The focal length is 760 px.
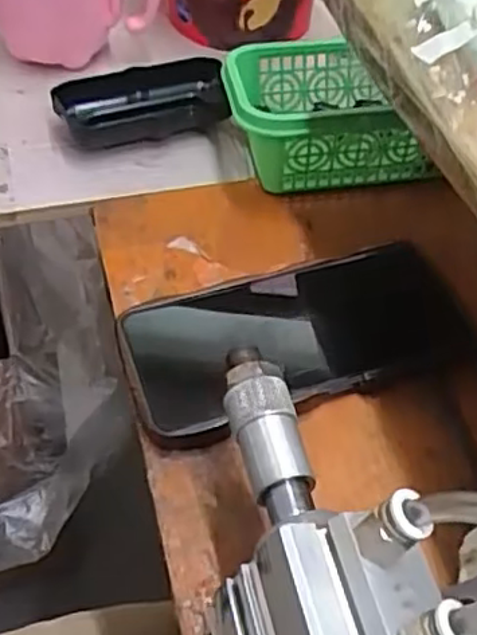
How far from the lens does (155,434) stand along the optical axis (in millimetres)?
337

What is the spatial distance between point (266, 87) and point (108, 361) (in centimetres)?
33.4

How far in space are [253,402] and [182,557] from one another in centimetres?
8.4

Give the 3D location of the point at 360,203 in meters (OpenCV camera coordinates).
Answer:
(0.073, -0.068, 0.450)

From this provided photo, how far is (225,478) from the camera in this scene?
0.333 metres

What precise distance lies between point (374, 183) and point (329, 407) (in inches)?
6.48

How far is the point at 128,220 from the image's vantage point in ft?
1.429

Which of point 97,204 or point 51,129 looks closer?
point 97,204

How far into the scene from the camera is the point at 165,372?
21.54 inches

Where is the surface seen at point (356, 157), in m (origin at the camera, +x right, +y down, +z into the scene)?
(0.068, -0.092, 0.436)

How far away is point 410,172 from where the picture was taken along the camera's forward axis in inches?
17.81

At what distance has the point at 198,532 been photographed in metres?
0.317

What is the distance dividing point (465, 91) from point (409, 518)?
165mm

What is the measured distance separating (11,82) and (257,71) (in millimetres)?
174

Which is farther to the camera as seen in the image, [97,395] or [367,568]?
[97,395]

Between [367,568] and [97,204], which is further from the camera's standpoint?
[97,204]

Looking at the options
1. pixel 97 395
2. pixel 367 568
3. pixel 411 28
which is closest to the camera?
pixel 367 568

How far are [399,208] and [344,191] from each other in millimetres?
34

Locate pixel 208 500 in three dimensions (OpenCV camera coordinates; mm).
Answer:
(-12, 77, 324)

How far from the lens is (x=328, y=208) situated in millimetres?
449

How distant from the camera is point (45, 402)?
717 millimetres

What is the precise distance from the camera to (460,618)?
7.44 inches

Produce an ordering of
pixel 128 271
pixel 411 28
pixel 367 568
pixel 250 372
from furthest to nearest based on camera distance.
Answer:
pixel 128 271
pixel 411 28
pixel 250 372
pixel 367 568
